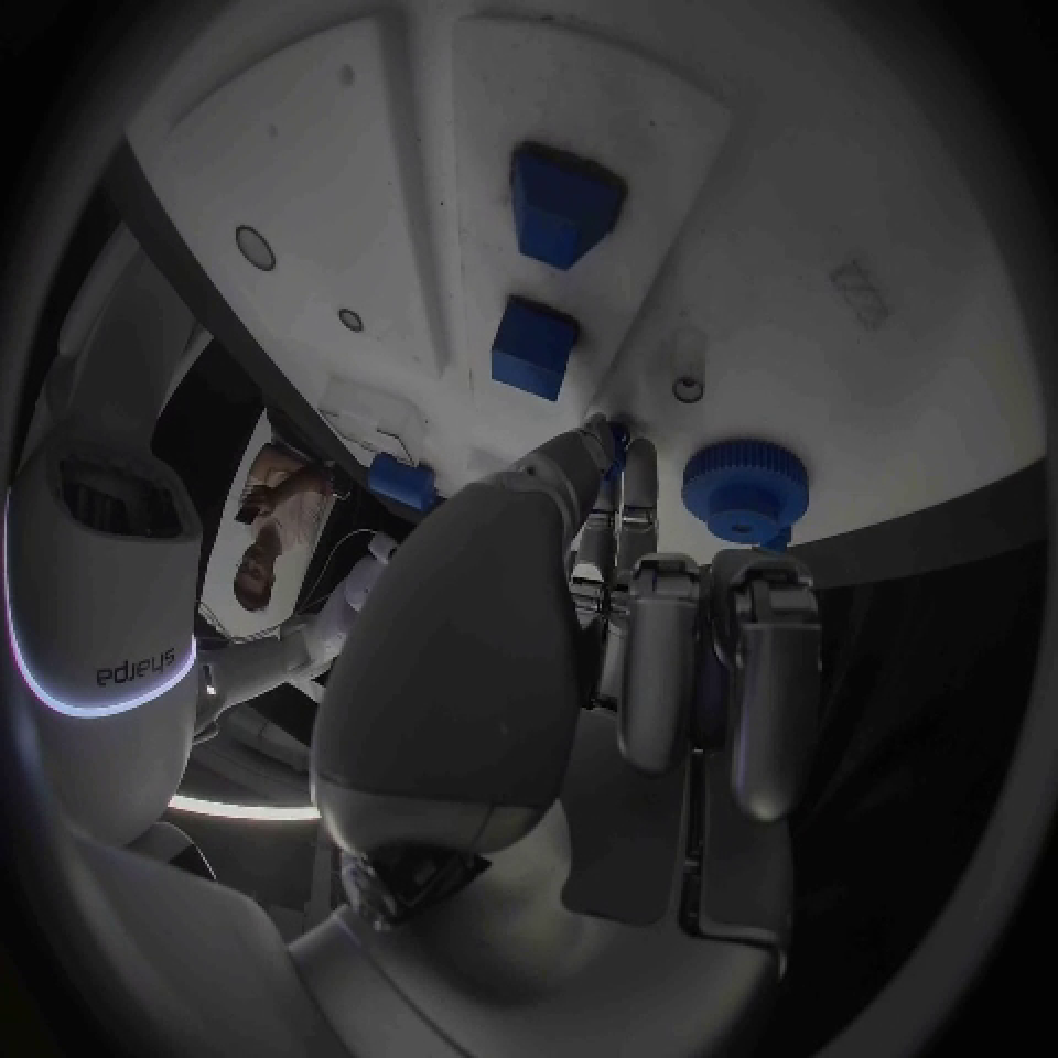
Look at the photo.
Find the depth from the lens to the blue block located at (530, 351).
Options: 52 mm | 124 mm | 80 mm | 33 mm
80 mm
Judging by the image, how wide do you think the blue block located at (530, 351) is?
21 mm.
